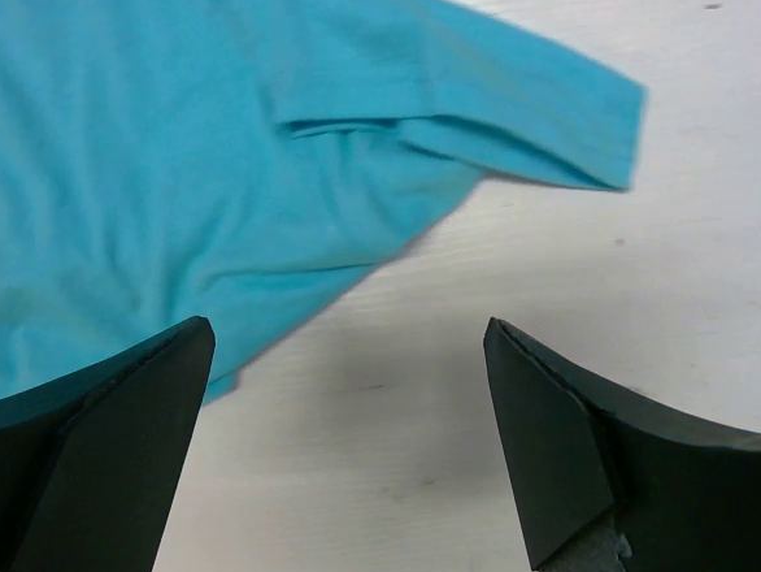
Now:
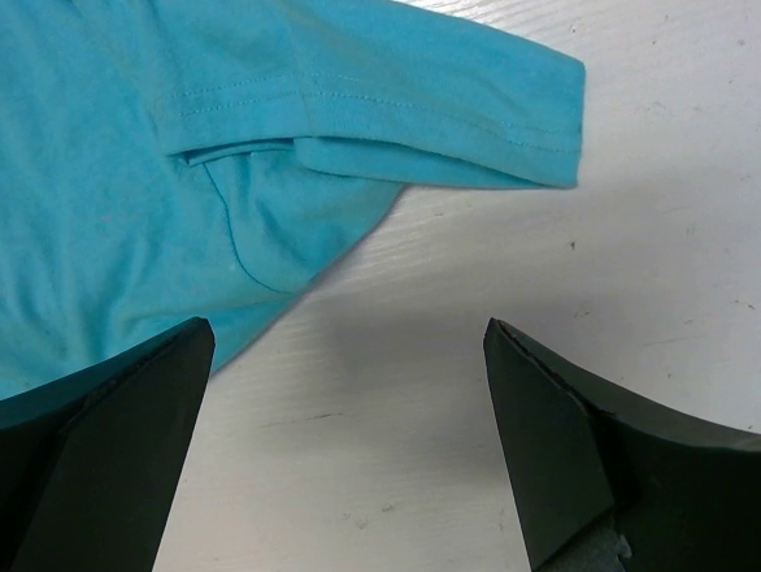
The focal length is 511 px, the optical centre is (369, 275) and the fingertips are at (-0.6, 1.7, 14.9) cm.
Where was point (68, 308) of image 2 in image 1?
[151, 260]
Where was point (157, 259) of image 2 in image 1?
[250, 219]
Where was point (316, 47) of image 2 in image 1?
[438, 43]
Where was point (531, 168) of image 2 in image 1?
[597, 168]
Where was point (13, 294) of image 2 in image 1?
[99, 242]
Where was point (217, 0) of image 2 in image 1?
out of view
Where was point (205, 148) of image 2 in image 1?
[317, 121]
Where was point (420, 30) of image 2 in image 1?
[520, 44]
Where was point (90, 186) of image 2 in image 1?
[189, 147]
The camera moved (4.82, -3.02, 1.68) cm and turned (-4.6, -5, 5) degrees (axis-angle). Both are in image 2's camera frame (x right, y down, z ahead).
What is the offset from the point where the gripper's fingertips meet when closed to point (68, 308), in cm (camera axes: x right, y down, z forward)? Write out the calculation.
Match in image 1: (151, 260)
Lens distortion: small
With the camera's turn undone = (151, 260) rotated by (4.6, 5, -5) degrees = (199, 237)
Disparity in x = 199 - 68 = 131 px
Pixels from centre = 199 - 369 = -170 px
Depth = (focal length * move right - pixels from centre * move ahead) / disparity = (511 * 4.82 - (-170) * 1.68) / 131 = (2463.02 - (-285.6)) / 131 = 2748.62 / 131 = 21.0 cm
Right of the camera = (x - centre x) * depth / focal length = (68 - 369) * 21.0 / 511 = -12.4 cm
Down from the camera = (y - centre y) * depth / focal length = (308 - 275) * 21.0 / 511 = 1.4 cm
From the fingertips = (right, down, depth) - fingertips = (-12.4, 1.4, 21.0) - (-0.6, 1.7, 14.9) = (-11.8, -0.3, 6.1) cm
If I closed now, would that point be between the fingertips? no
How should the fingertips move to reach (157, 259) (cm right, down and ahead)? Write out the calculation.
Match in image 1: (250, 219)
Lens distortion: small
With the camera's turn undone = (250, 219) rotated by (4.6, 5, -5) degrees = (289, 187)
Disparity in x = 289 - 157 = 132 px
Pixels from centre = 289 - 369 = -80 px
Depth = (focal length * move right - pixels from centre * move ahead) / disparity = (511 * 4.82 - (-80) * 1.68) / 132 = (2463.02 - (-134.4)) / 132 = 2597.42 / 132 = 19.7 cm
Right of the camera = (x - centre x) * depth / focal length = (157 - 369) * 19.7 / 511 = -8.2 cm
Down from the camera = (y - centre y) * depth / focal length = (259 - 275) * 19.7 / 511 = -0.6 cm
From the fingertips = (right, down, depth) - fingertips = (-8.2, -0.6, 19.7) - (-0.6, 1.7, 14.9) = (-7.6, -2.3, 4.8) cm
If I closed now, would that point be between the fingertips? no
